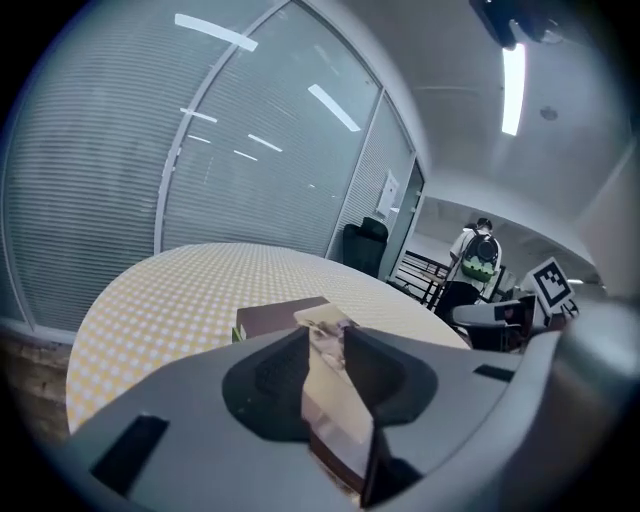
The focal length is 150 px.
From the camera, how far is the spot at pixel column 416, row 162 (centimeters)? Return JSON.
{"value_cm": 187.5}
camera to the spot at pixel column 388, row 251 distance pls
Give it in centimeters. Return JSON.
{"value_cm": 252.0}
What depth would a depth sensor at the camera report for the spot at pixel column 233, row 331 (centimeters)? Return JSON.
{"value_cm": 18.4}
